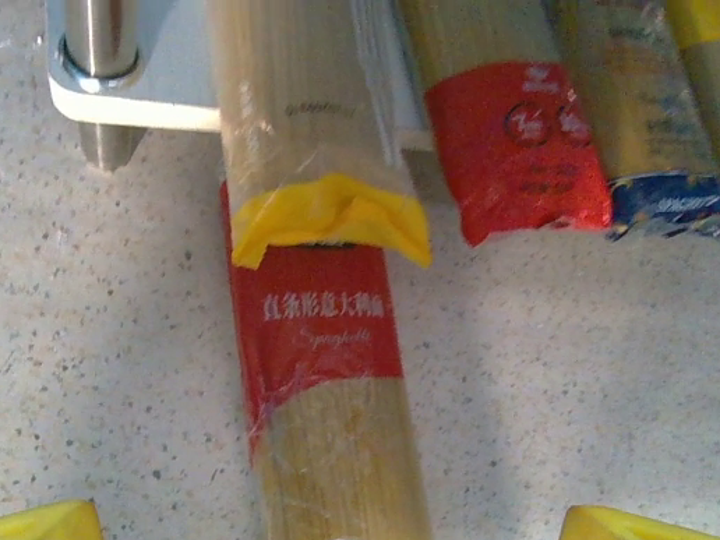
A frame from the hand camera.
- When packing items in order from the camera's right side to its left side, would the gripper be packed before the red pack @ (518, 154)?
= no
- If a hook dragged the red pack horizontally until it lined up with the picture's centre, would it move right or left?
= left
